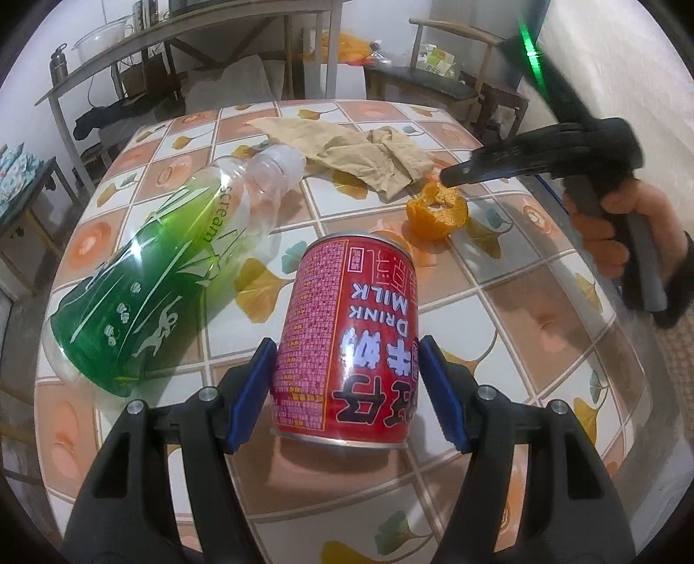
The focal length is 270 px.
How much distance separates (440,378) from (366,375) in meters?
0.026

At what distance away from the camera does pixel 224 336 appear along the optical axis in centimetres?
15.2

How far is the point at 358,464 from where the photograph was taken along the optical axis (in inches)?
4.58

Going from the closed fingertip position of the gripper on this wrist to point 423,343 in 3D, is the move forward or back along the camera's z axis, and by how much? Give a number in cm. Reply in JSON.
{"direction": "back", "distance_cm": 2.6}

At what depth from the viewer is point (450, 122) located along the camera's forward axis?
38.3 centimetres

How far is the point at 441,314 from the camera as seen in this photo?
0.567 ft

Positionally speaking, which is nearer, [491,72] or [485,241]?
[485,241]

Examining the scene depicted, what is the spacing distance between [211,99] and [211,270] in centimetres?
122.2

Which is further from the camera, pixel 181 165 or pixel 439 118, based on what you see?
pixel 439 118

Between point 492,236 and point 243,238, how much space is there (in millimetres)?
211

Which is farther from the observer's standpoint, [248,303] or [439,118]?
[439,118]

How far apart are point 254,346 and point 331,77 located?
0.865 m

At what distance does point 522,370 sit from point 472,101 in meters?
1.160

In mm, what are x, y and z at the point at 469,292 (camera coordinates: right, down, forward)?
(91, 12, 185)

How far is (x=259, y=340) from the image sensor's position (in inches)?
6.04

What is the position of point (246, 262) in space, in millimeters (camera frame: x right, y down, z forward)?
(-75, -10, 186)

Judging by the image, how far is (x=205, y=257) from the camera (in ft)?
0.441

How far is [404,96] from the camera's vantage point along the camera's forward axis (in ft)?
3.588

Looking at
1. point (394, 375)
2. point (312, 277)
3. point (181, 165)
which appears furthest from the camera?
point (181, 165)

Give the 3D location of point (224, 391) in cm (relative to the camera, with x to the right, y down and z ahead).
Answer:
(-4.0, 3.7, 7.5)

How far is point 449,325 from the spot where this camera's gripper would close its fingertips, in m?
0.078

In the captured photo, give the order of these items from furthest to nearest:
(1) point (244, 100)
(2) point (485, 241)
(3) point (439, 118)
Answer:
(1) point (244, 100) > (3) point (439, 118) > (2) point (485, 241)

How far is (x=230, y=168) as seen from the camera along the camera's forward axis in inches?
5.67

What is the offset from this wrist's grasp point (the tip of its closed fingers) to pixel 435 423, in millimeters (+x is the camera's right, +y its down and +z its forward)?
(51, 50, 1)

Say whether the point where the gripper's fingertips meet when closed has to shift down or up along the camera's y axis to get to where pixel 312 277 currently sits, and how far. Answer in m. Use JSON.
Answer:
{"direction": "up", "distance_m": 0.035}

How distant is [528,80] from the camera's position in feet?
0.358

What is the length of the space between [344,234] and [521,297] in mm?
163
